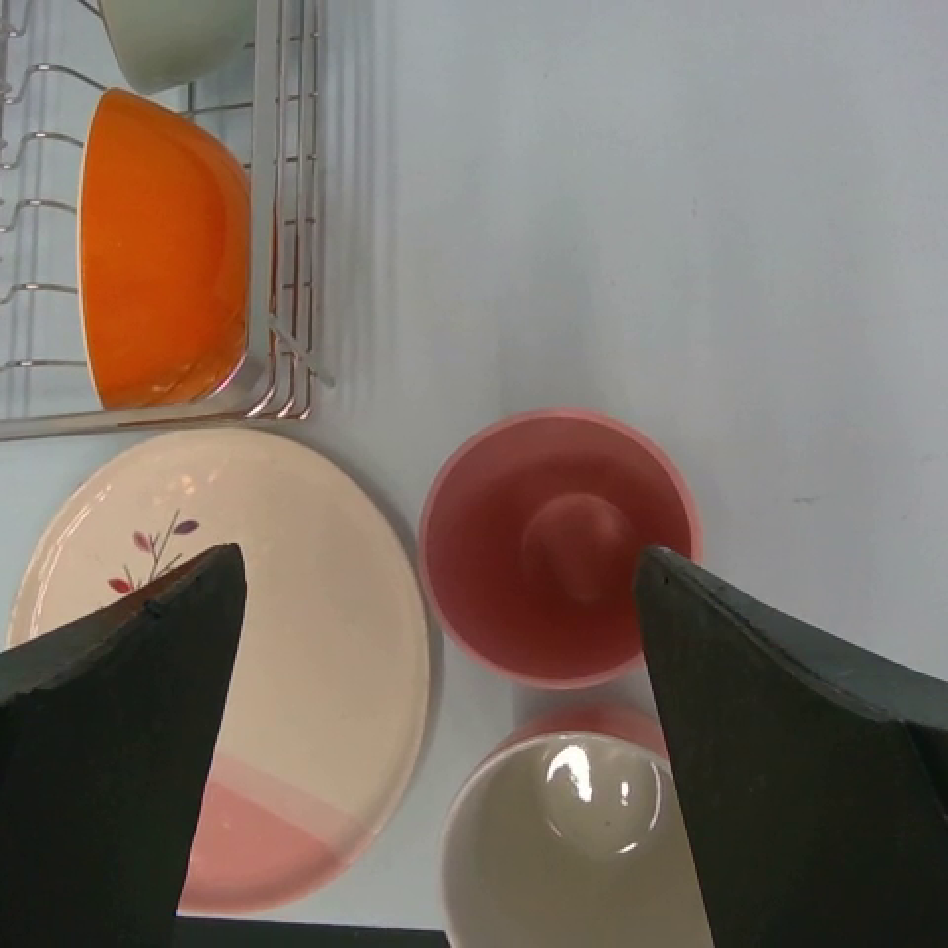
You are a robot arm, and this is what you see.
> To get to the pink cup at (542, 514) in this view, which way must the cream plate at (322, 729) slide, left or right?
Right
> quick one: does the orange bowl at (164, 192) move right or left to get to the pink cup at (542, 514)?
Right
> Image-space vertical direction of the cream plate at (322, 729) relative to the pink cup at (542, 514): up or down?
Down
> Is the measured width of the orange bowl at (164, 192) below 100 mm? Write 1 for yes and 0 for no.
1
